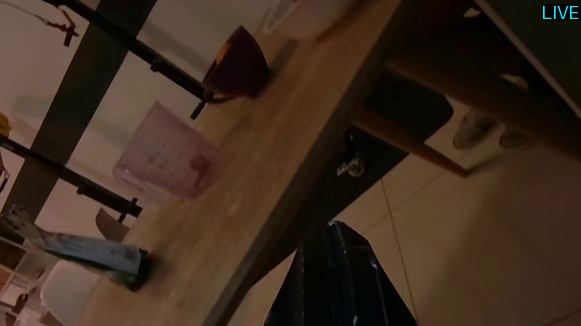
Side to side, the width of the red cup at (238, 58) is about 6.5 cm.
